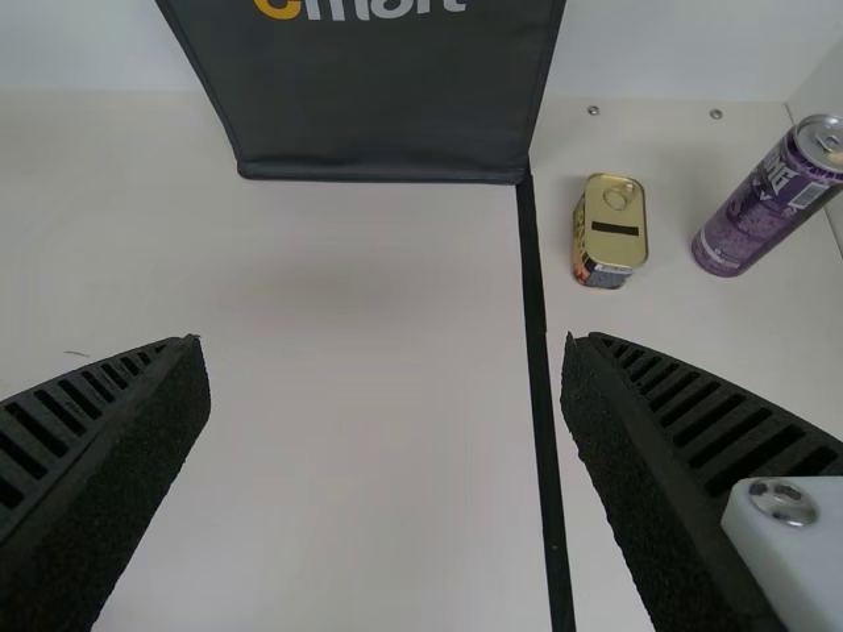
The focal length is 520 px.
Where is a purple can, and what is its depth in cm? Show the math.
Location: (765, 208)
Edges: (751, 171), (802, 222)
Apparent size = sqrt((802 - 751)**2 + (222 - 171)**2) = 72 px
True size ~ 5.6 cm
Distance = focal length * true size / apparent size = 520 * 5.6 / 72 = 40.4 cm
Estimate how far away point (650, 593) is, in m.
0.07
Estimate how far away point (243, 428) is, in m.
0.43
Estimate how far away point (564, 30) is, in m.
0.52
